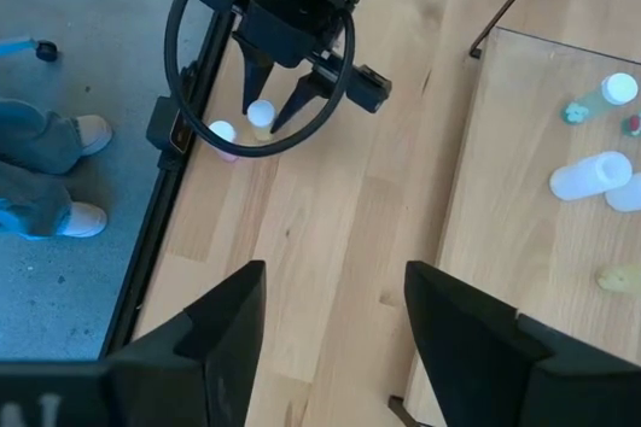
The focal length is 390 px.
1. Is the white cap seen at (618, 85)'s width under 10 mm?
no
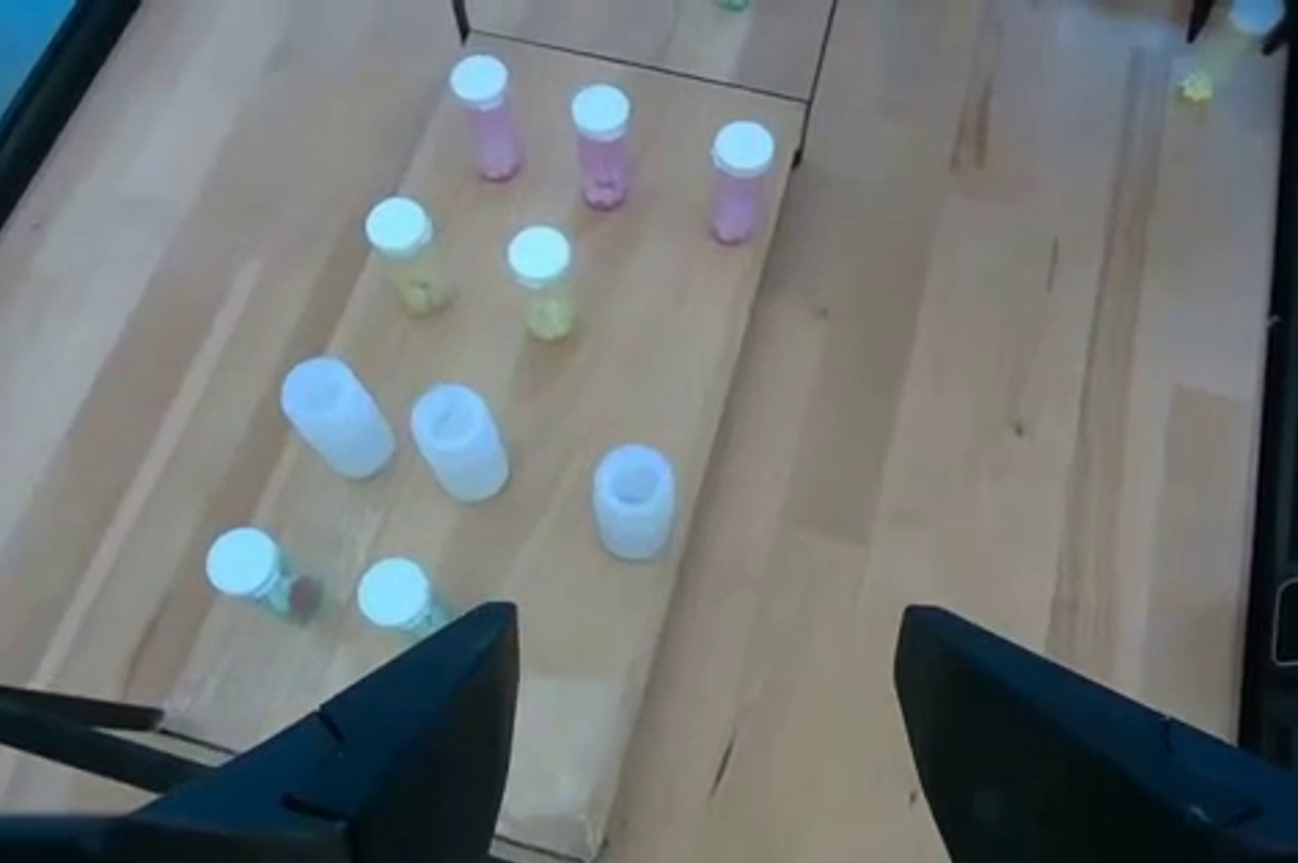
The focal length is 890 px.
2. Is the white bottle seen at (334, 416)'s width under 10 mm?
no
